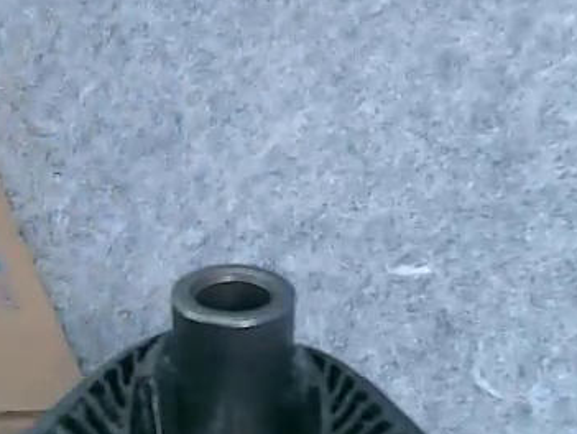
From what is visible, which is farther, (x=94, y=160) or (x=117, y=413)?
(x=94, y=160)

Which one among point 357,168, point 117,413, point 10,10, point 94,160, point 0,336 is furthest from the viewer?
point 10,10

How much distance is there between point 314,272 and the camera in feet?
0.704

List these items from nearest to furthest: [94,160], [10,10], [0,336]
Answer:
[0,336] → [94,160] → [10,10]

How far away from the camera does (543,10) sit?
216 millimetres

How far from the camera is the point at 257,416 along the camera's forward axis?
0.372 ft

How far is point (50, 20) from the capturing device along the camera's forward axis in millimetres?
260

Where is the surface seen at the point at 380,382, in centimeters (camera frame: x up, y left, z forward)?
(-4.5, -2.5, 20.3)

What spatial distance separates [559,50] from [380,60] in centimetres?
5.1

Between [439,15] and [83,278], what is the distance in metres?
0.136

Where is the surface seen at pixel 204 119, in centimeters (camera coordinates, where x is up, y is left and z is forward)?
(3.1, 2.7, 23.5)

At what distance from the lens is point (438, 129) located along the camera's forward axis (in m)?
0.216

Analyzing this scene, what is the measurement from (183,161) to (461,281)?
93mm

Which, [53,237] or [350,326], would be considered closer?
[350,326]

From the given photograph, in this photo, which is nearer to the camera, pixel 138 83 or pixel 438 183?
pixel 438 183

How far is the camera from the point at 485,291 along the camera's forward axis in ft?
0.661

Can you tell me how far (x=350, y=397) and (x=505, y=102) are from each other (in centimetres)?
13.0

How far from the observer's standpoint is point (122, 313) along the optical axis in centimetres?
22.7

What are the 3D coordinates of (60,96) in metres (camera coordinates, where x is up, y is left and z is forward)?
(0.041, 0.078, 0.251)

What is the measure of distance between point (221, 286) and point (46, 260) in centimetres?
13.3

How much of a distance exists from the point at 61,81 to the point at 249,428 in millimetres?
175

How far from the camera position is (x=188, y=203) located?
230 millimetres

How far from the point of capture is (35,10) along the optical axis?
262 millimetres
